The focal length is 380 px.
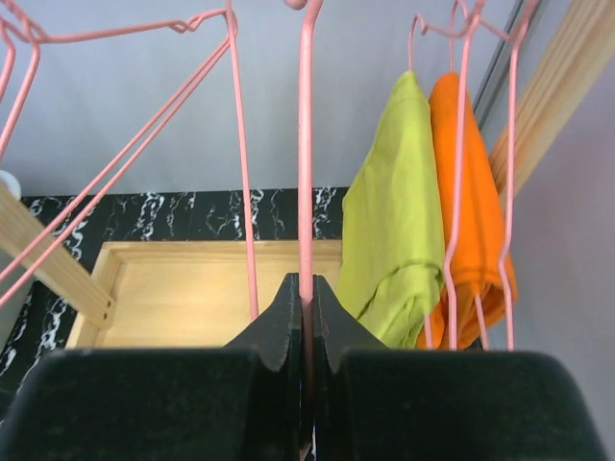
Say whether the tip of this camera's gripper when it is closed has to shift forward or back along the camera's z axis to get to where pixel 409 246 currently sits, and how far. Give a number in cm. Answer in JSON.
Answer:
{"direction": "forward", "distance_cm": 13.6}

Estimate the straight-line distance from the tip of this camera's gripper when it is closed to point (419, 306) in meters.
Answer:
0.140

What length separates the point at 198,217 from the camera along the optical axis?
0.756 metres

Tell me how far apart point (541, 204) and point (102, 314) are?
673mm

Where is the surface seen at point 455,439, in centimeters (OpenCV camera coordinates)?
(1.1, 1.6, 2.9)

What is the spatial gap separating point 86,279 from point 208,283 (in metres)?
0.190

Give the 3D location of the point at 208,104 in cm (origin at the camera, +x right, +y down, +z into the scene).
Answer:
(-17.0, -21.5, 61.9)

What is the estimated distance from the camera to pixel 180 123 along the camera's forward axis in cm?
64.8

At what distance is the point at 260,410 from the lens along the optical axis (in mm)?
43

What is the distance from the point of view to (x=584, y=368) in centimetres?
43.8

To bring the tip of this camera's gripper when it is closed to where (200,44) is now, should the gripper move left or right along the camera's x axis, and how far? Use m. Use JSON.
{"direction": "left", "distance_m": 0.157}

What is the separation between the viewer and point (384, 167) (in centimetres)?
38.8

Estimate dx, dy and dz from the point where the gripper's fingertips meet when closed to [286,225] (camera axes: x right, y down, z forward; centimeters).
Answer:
(-4.7, -3.8, 59.8)

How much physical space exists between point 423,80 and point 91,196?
690 mm

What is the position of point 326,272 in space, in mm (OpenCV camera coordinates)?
(27, 67, 675)

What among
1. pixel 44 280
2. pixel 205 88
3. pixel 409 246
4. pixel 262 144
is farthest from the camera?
pixel 262 144

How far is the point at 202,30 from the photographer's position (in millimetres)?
518

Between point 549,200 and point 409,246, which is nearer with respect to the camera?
point 409,246

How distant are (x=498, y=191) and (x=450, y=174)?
57 millimetres

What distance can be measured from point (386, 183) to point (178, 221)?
517 millimetres

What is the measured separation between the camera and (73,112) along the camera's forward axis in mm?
617

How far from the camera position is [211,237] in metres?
0.728

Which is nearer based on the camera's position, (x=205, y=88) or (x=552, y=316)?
(x=552, y=316)

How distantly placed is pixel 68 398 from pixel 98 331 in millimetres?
670

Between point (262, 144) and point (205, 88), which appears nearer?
point (205, 88)

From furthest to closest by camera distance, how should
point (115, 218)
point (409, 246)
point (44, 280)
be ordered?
point (115, 218) → point (44, 280) → point (409, 246)

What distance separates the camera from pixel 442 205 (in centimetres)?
31.6
